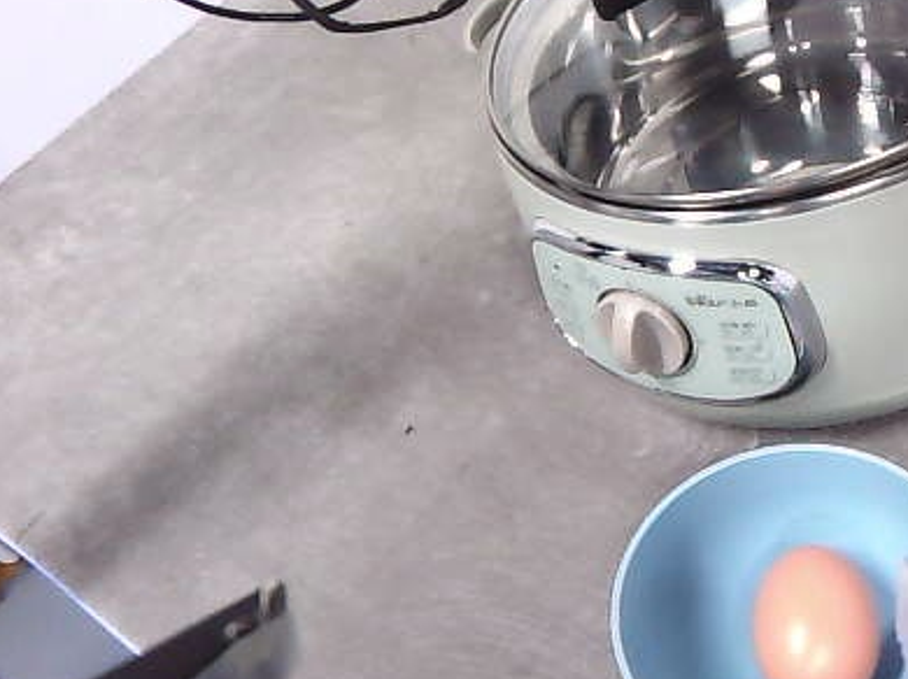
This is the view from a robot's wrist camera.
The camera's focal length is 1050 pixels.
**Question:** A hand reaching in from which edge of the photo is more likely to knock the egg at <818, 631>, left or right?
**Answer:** right

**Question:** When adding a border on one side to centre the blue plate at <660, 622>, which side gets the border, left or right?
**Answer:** right

